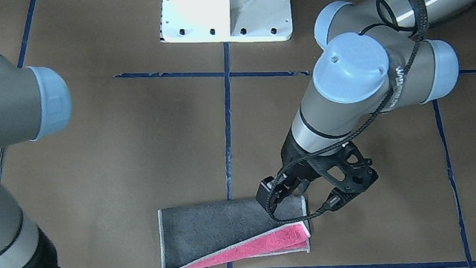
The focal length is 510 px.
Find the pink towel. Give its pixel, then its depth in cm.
(196, 236), 85.0 cm
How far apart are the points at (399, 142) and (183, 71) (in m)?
0.434
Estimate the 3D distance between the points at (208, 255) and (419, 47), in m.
0.437
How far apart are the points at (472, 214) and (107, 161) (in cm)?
65.1
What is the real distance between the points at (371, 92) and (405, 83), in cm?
4.8
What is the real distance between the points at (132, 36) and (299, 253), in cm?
55.4
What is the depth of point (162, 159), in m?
0.915
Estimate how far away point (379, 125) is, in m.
0.966
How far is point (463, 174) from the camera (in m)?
0.926
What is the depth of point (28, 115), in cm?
52.4
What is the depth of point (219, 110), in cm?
96.0
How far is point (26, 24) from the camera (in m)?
1.022
